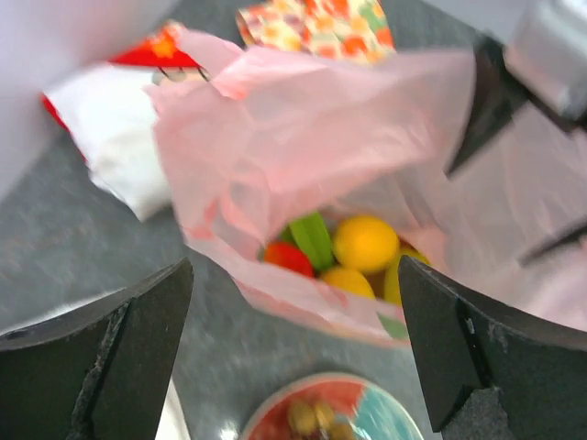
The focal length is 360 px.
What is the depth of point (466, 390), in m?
0.090
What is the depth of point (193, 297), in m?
0.420
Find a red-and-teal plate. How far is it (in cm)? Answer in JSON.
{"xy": [378, 416], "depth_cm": 39.3}
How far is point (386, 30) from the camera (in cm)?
54.2
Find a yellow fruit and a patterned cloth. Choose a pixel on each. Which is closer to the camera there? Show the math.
Yellow fruit: pixel (365, 243), depth ≈ 40.9 cm
Patterned cloth: pixel (339, 29), depth ≈ 53.7 cm
Comparison: 40.9 < 53.7
Answer: yellow fruit
